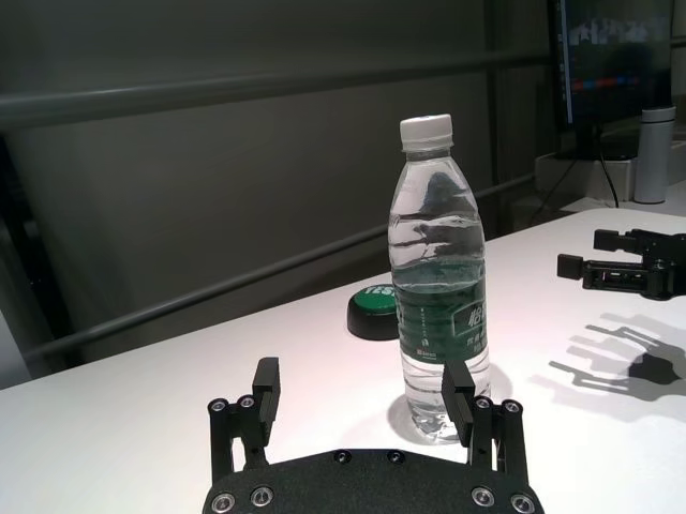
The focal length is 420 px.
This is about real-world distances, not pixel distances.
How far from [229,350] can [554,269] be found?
42.6 cm

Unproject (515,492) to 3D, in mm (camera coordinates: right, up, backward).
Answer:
(40, -54, -96)

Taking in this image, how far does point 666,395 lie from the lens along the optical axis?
31.6 cm

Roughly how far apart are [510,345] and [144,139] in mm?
738

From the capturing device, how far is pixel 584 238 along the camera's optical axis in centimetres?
64.5

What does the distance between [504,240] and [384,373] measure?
0.40 metres

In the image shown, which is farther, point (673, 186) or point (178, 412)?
point (673, 186)

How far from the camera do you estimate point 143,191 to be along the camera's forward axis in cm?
82.2

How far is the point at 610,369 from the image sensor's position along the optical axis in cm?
35.0

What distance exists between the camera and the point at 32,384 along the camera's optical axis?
44.6 centimetres

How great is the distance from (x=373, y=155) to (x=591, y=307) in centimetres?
72.7

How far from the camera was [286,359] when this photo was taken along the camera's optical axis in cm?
43.8

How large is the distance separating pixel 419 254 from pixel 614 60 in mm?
1043

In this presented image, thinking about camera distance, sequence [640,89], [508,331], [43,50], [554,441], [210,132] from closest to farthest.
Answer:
[554,441] < [508,331] < [43,50] < [210,132] < [640,89]

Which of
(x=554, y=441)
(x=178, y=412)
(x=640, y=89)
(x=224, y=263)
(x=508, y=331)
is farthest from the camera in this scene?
(x=640, y=89)

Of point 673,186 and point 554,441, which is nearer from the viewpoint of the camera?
point 554,441

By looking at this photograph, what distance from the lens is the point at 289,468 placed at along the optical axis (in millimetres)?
103

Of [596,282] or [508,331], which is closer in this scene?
[596,282]

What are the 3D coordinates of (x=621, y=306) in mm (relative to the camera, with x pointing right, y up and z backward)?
(300, -54, -444)

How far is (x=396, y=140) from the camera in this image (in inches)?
43.42

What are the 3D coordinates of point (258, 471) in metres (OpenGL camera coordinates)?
(-0.020, -0.053, -0.102)

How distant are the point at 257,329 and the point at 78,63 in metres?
0.55

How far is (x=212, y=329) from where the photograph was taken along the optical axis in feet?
1.72
